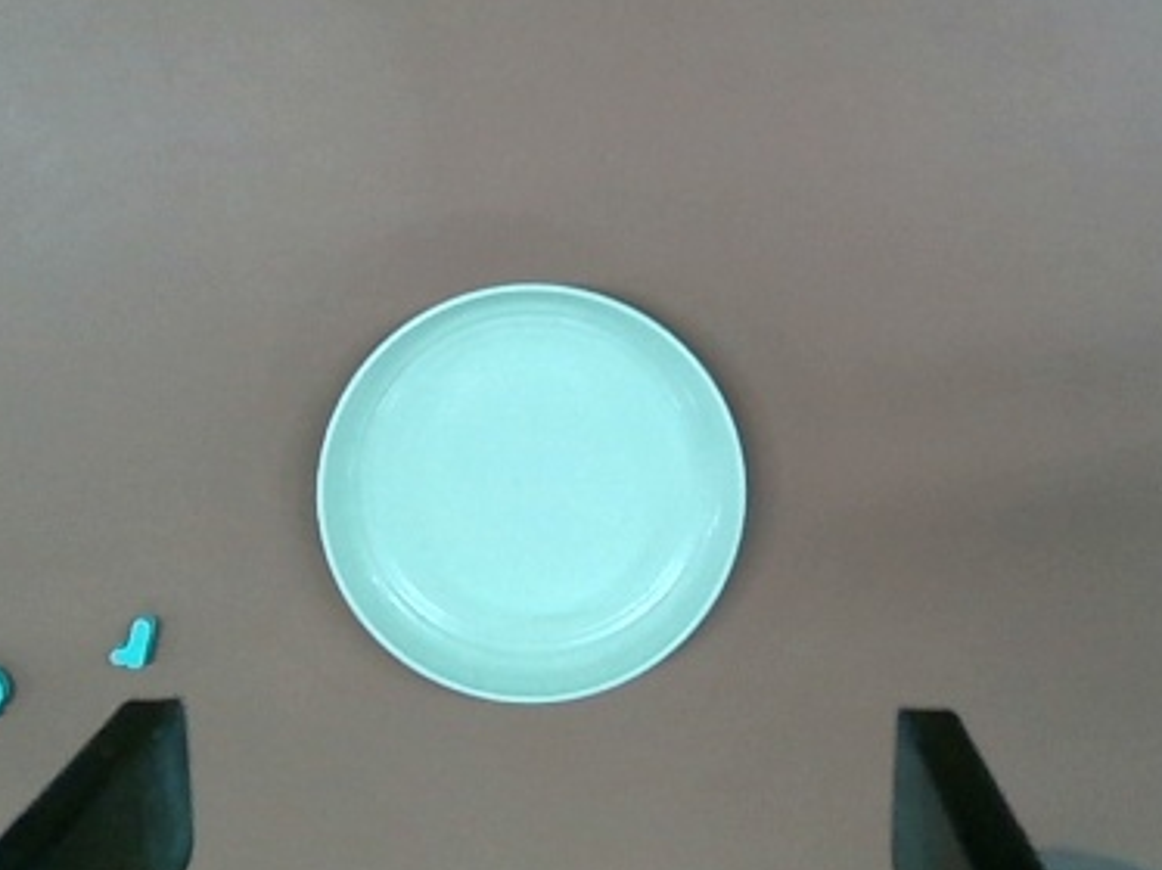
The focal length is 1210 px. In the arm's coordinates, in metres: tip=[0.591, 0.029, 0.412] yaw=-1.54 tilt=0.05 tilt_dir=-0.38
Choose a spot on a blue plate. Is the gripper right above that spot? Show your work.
Blue plate: pixel (532, 455)
Where the gripper would land: (583, 364)
Error right in the image ≈ -0.025 m
Error up in the image ≈ -0.043 m
Image right, in the arm's axes = (cos(yaw), sin(yaw)) = (cos(-1.54), sin(-1.54)) = (0.031, -1.000)
Image up, in the arm's axes = (-sin(yaw), cos(yaw)) = (1.000, 0.031)
Move = error right × image right + error up × image up = -0.025 × (0.031, -1.000) + (-0.043) × (1.000, 0.031) = (-0.044, 0.024) m
Goal = tip + move = (0.591, 0.029) + (-0.044, 0.024) = (0.547, 0.053) m
Distance to move = √((-0.044)² + 0.024²) = 0.050 m
Lined up (within 0.02 m)? 0.050 ≥ 0.02, so no
